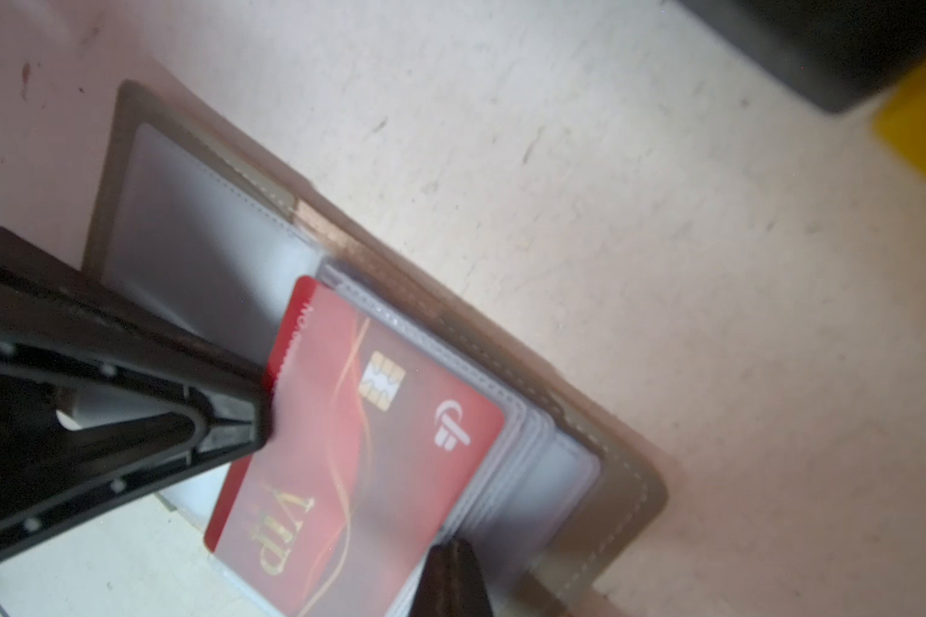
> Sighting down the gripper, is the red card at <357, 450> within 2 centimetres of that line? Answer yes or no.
No.
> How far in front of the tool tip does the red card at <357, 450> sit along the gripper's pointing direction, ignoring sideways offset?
Roughly 0.5 inches.
